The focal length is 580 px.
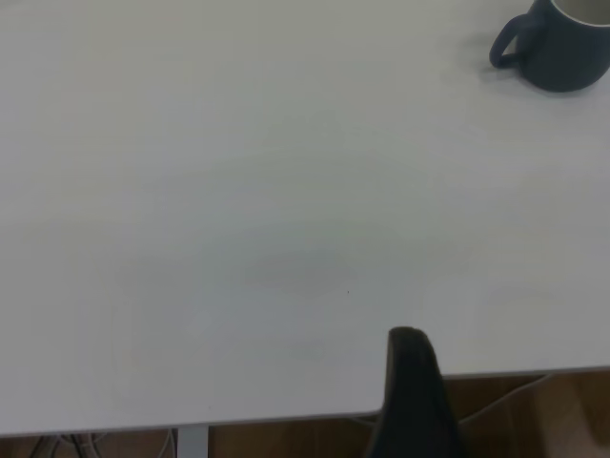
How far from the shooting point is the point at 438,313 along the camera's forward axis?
0.483 metres

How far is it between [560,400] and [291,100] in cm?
102.4

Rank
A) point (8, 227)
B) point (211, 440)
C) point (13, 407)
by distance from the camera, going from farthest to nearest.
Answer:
point (211, 440)
point (8, 227)
point (13, 407)

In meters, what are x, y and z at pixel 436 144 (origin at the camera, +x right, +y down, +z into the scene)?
(0.118, -0.087, 0.554)

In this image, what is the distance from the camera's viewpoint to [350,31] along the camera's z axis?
612 mm

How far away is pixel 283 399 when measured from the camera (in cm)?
45.5

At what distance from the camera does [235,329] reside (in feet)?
1.568

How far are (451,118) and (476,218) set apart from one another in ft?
0.357

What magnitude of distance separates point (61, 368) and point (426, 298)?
0.299 metres

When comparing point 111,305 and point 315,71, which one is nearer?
point 111,305

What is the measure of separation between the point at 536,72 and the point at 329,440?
2.782 ft

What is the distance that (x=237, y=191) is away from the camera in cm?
53.2

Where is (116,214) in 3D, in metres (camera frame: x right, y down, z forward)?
(-0.173, -0.019, 0.522)

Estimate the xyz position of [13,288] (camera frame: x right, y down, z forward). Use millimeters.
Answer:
(-249, 44, 493)

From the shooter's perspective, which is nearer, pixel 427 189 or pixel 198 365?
pixel 198 365

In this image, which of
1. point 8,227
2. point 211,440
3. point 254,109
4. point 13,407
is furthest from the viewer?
point 211,440

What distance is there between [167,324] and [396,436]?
0.416 metres

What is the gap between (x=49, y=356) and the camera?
1.540 feet

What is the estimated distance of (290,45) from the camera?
0.604 m

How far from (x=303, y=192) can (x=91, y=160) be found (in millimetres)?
200

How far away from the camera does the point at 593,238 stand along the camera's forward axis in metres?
0.512

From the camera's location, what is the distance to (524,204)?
1.727ft

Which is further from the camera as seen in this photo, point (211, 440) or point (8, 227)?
point (211, 440)
